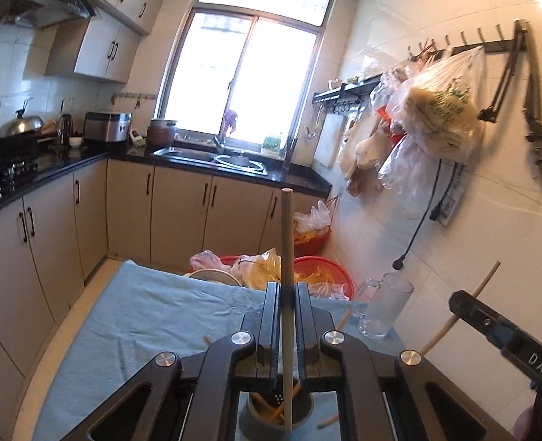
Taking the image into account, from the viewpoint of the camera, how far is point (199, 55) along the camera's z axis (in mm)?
1642

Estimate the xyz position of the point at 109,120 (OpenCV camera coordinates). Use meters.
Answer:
(-0.985, -0.600, 1.163)

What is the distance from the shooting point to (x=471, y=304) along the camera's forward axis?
4.82 inches

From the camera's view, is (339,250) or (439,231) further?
(339,250)

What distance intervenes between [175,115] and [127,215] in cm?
92.5

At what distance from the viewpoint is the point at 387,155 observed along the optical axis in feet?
2.802

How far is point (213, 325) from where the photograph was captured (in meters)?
0.448

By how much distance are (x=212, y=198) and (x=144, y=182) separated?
1.463ft

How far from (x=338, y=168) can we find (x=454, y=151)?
954mm

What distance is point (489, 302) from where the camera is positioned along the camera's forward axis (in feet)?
1.216

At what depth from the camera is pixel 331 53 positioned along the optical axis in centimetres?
161.8

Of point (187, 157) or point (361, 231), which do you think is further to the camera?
point (187, 157)

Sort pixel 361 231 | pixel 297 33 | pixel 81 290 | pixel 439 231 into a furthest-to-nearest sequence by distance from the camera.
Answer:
pixel 297 33, pixel 81 290, pixel 361 231, pixel 439 231

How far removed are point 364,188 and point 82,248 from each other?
5.174 ft

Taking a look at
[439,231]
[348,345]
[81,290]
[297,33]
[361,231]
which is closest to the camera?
[348,345]

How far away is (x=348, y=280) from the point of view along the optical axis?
3.054 ft

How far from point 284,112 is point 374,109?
47.34 inches

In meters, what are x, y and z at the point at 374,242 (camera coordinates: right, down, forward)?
(0.411, 0.086, 0.922)

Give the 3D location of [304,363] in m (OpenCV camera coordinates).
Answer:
(0.010, 0.046, 0.069)

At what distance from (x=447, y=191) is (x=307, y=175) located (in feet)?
4.269

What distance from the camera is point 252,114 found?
1864 mm

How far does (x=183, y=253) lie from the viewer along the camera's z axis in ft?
5.134

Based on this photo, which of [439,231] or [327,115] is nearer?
[439,231]
